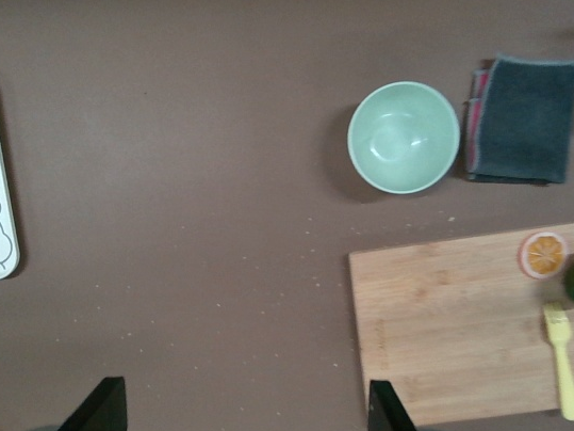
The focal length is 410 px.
### If you covered the left half of this photo with your hand, would most of the wooden cutting board @ (452, 328) still be visible?
yes

### To tow the green bowl @ (405, 131) further from the centre of the photo, which side of it should the rope be tied to, right or left?
right

### If you were aiming the camera, would you swing it left or right to put the green bowl @ (405, 131) dead centre?
right

